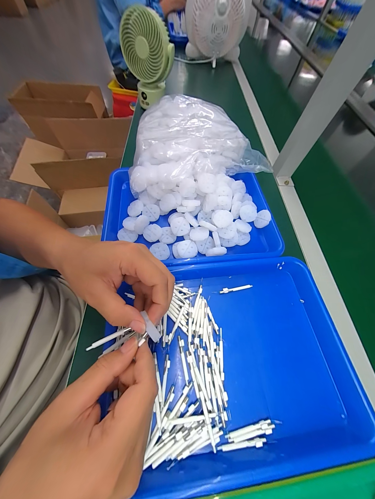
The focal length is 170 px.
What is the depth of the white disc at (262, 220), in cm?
35.1
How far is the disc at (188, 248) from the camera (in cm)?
31.0
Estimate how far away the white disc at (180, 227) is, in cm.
32.5
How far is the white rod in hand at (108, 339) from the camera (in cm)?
18.1
